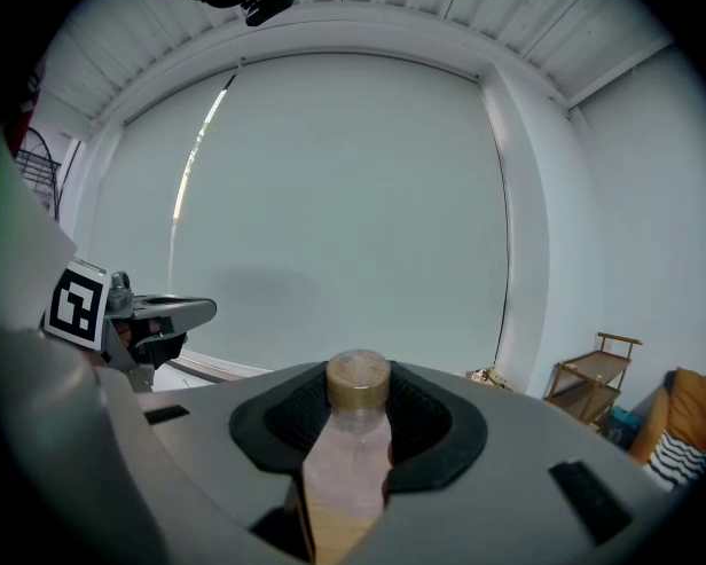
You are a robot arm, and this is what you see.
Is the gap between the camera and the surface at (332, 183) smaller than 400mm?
no
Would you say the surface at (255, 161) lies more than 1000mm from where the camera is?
no
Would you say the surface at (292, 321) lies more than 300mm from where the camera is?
yes
